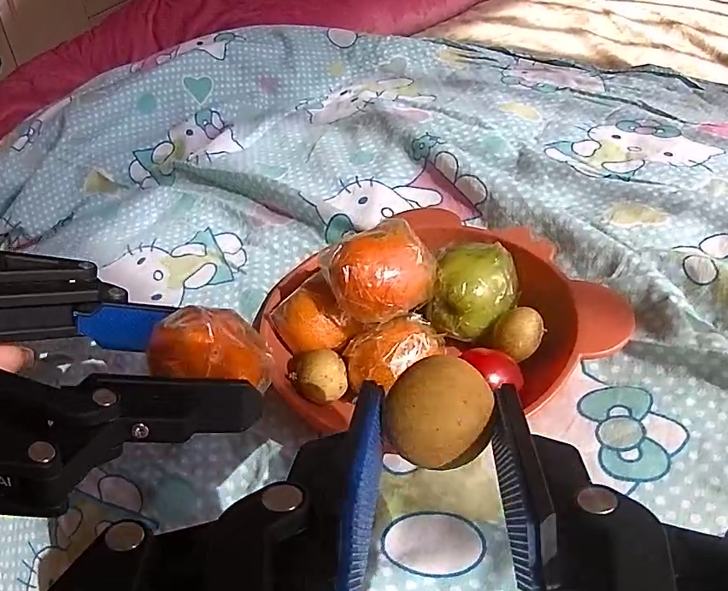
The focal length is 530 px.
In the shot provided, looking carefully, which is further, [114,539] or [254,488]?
[254,488]

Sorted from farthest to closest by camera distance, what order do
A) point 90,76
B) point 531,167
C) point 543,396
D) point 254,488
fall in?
point 90,76 → point 531,167 → point 254,488 → point 543,396

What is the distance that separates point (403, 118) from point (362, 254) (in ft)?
0.647

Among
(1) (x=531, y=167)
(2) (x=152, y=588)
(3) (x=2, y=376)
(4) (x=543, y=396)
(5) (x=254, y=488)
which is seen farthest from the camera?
(1) (x=531, y=167)

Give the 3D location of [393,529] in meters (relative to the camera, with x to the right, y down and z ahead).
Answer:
(0.009, 0.084, 0.175)

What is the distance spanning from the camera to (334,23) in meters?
0.528

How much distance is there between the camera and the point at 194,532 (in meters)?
0.080

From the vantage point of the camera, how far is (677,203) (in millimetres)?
263

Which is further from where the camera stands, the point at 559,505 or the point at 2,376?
the point at 2,376

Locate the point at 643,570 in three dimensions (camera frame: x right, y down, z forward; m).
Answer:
(0.038, 0.040, 0.059)

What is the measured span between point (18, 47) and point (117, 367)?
90.80 inches

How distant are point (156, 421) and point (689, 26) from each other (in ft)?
2.281

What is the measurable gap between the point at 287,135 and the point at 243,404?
0.306 metres

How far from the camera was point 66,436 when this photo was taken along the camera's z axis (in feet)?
0.377

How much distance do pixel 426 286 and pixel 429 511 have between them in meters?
0.088

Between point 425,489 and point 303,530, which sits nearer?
point 303,530

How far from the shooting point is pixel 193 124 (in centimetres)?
43.1

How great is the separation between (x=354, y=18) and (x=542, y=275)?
1.464 feet

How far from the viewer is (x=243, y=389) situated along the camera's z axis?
6.03 inches

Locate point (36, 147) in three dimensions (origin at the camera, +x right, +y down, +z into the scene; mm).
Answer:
(-297, -124, 387)

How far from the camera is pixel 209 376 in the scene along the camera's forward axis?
0.155 m

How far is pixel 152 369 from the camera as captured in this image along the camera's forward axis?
0.162 m

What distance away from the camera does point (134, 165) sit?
1.372 feet
